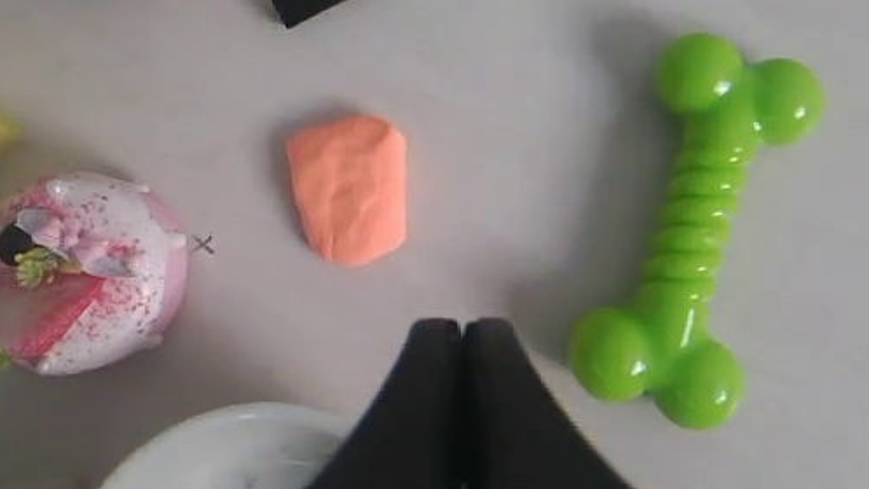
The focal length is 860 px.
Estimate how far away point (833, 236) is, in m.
0.321
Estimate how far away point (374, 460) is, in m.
0.081
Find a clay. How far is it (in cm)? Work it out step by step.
Pixel: (346, 161)
Edges: (342, 119), (363, 264)
Apparent size = √((363 - 342)² + (264 - 119)²) = 147 px
True size ≈ 5.4 cm
Distance = focal length × true size / apparent size = 860 × 5.4 / 147 = 31.6 cm
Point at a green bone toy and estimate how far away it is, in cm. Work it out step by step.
Pixel: (653, 348)
Edges: (648, 391), (754, 65)
Apparent size = √((754 - 648)² + (391 - 65)²) = 343 px
True size ≈ 12.0 cm
Distance = focal length × true size / apparent size = 860 × 12.0 / 343 = 30.1 cm
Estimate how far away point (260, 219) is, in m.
0.329
